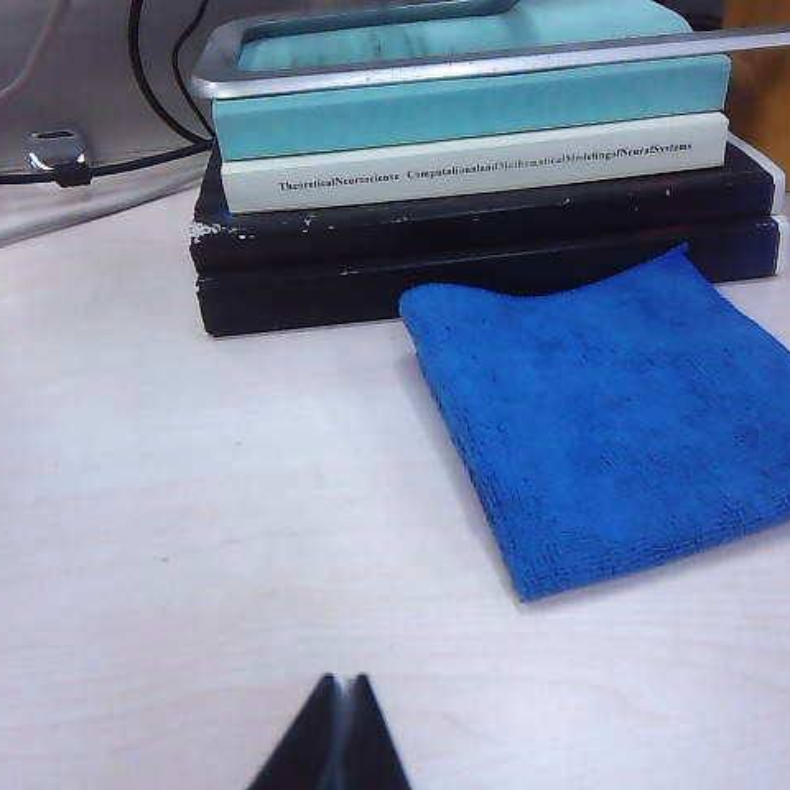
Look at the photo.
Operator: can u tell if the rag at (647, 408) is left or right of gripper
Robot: right
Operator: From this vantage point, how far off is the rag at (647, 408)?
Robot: 295 millimeters
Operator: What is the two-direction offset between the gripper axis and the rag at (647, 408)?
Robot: right 98 millimeters / down 78 millimeters
